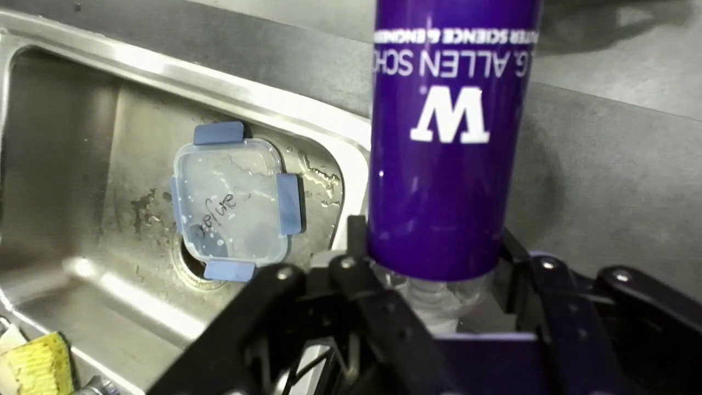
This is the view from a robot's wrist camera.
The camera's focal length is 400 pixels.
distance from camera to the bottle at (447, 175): 121 millimetres.
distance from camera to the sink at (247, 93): 371 millimetres.
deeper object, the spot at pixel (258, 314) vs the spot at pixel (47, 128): The spot at pixel (47, 128).
